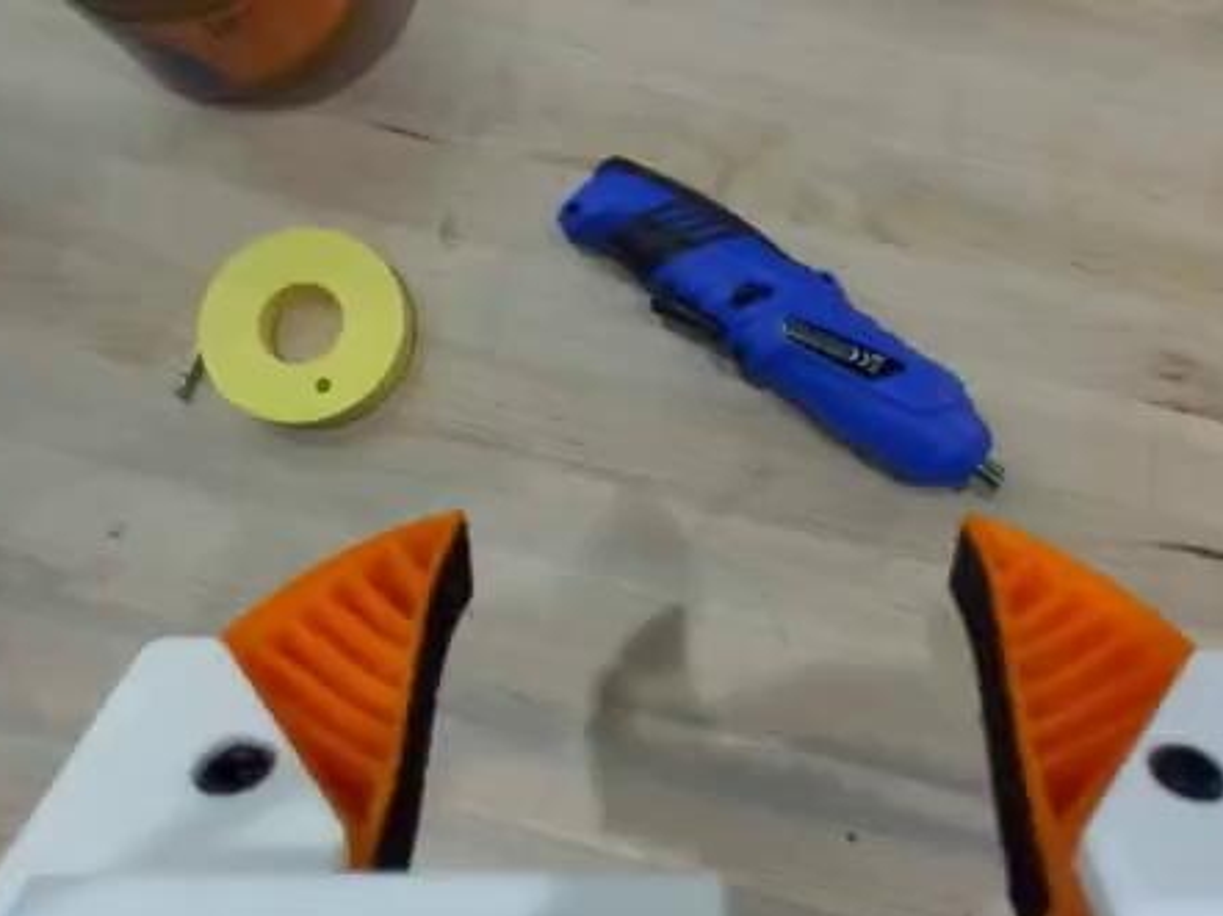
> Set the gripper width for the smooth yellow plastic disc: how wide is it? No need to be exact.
9cm
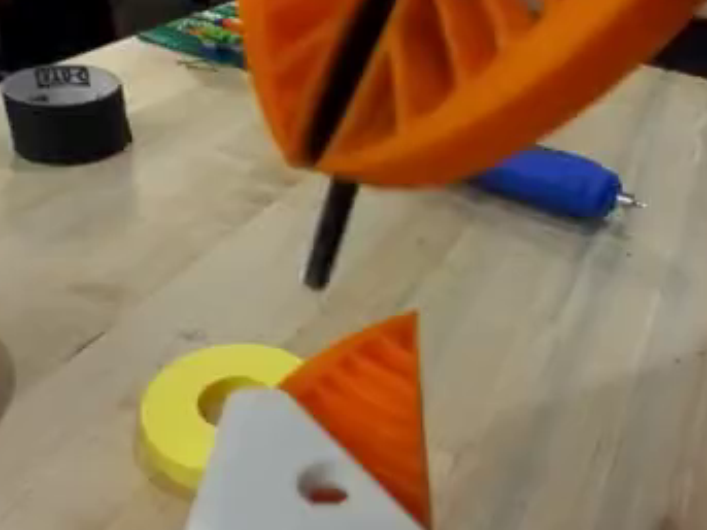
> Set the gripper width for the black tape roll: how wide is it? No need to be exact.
8cm
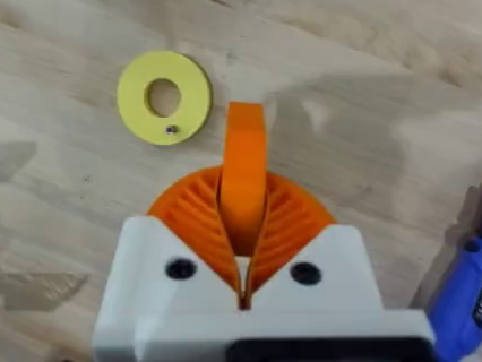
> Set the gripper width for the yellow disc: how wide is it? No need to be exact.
9cm
